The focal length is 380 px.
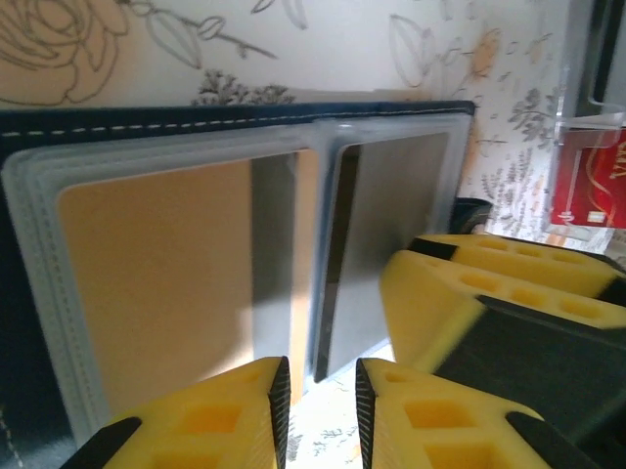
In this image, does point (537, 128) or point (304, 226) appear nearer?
point (304, 226)

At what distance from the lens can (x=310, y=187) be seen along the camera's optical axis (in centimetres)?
9.9

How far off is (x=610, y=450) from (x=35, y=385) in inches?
4.71

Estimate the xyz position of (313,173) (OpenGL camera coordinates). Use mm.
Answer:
(-1, 16, -98)

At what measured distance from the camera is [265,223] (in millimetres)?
93

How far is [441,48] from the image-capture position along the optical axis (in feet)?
0.41

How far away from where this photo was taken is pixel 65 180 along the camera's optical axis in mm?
62

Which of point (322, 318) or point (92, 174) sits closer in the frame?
point (92, 174)

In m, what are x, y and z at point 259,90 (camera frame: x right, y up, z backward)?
(-0.013, 0.033, -0.086)

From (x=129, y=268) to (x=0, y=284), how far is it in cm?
2.0

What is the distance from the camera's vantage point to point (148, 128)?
7.1 centimetres

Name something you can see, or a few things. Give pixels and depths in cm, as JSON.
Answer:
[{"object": "red card", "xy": [587, 176], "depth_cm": 24.4}, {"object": "tan-orange credit card", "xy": [157, 283], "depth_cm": 8.0}]

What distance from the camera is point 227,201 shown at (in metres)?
0.08

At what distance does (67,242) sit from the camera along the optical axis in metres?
0.07

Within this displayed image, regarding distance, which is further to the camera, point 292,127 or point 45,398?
point 292,127

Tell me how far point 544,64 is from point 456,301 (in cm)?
15.4

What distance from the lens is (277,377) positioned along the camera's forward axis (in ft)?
0.27

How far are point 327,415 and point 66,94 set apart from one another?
15.5 cm
